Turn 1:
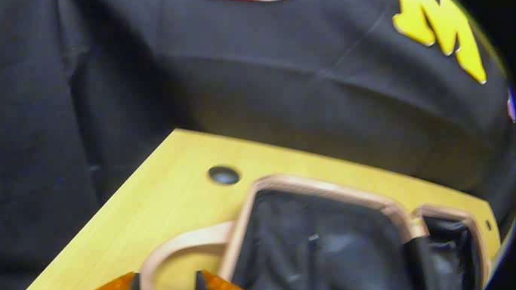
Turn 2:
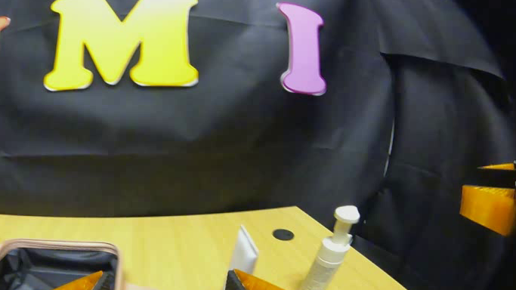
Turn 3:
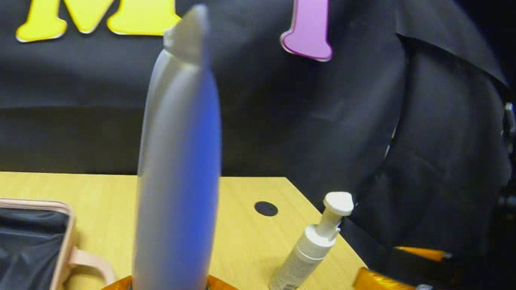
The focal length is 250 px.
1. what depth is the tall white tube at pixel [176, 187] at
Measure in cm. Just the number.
7.0
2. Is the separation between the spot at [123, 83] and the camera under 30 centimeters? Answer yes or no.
No
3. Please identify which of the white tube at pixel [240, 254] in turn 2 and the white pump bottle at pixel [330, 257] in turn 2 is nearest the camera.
white tube
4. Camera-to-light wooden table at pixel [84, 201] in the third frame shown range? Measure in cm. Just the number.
34.1
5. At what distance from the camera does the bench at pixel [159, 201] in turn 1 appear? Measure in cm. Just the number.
27.2
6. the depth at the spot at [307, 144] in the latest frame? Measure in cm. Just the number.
64.7
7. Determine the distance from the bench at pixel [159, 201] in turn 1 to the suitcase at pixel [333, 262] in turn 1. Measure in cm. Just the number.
21.9
